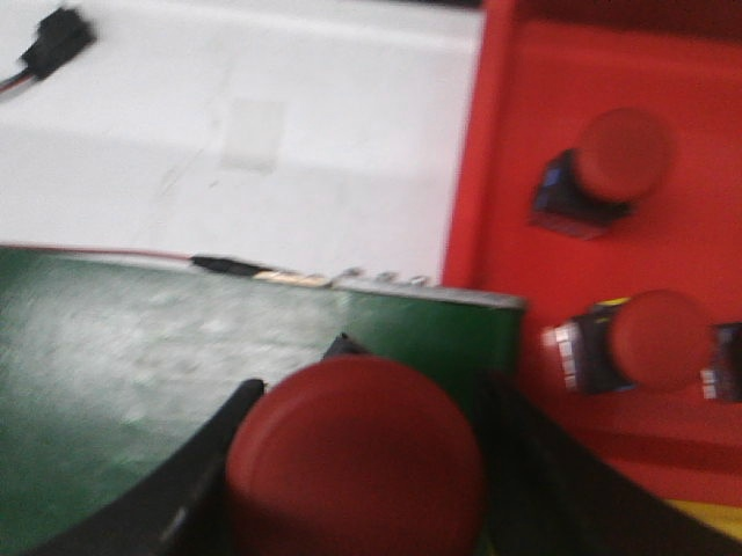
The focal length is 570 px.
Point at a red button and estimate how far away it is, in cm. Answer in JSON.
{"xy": [624, 147], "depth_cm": 23.1}
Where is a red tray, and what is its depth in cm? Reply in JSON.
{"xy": [562, 63], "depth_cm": 32.1}
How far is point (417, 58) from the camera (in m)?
0.323
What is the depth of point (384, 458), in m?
0.080
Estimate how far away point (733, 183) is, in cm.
30.4
